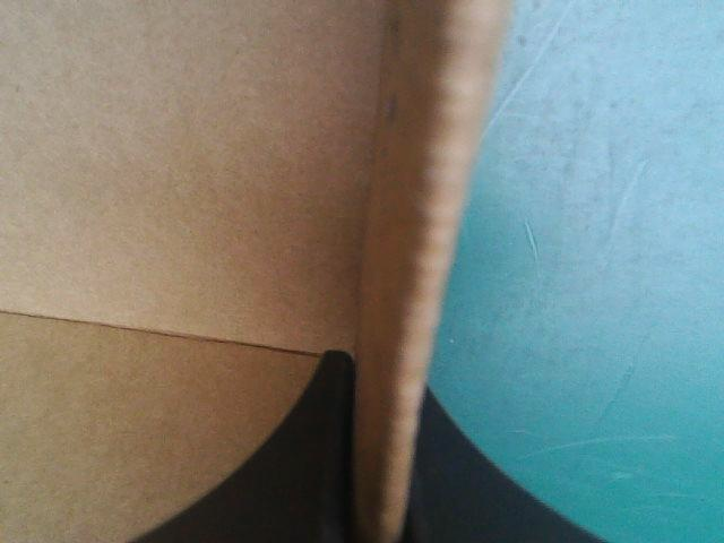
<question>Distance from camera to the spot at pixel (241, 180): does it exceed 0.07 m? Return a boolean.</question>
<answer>true</answer>
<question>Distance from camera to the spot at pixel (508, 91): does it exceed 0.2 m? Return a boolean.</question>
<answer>false</answer>
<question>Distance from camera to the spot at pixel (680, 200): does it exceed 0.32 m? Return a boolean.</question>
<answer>false</answer>
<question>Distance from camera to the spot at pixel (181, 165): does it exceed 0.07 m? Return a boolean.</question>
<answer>true</answer>
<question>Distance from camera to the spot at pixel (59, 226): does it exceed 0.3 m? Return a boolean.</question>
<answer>false</answer>
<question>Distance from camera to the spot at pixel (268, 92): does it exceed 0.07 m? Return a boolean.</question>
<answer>true</answer>
